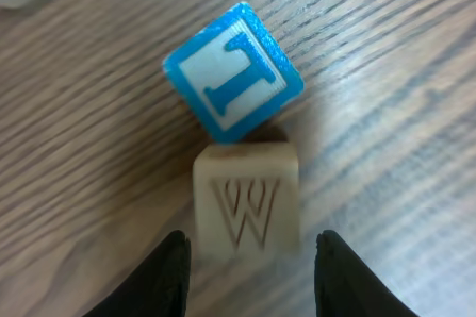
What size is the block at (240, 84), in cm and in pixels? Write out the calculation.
Real size ≈ 3.0 cm
Opposite edges: (201, 31), (266, 119)
Size in the image = √((266 - 201)² + (119 - 31)²) = 109 px
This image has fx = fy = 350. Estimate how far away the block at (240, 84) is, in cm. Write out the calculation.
Depth = focal length × real size / size in the image = 350 × 3.0 / 109 = 9.6 cm
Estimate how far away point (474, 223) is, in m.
0.12
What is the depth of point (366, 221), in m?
0.13
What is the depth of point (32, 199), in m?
0.14
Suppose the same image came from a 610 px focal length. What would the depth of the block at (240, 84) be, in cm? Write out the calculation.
Depth = focal length × real size / size in the image = 610 × 3.0 / 109 = 16.8 cm
